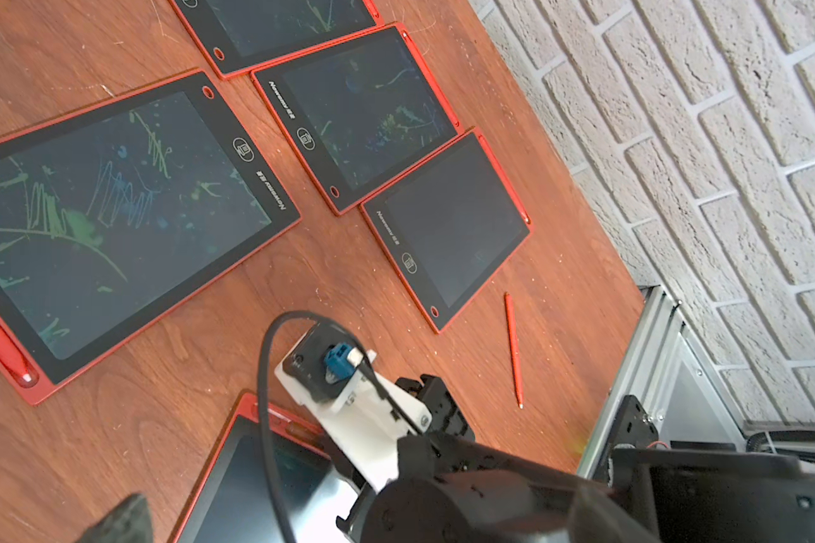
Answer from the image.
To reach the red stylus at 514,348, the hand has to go right.
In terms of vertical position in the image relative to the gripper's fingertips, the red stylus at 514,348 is further up.
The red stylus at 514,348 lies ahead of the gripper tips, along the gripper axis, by 30.6 cm.
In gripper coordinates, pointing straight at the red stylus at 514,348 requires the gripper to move down.
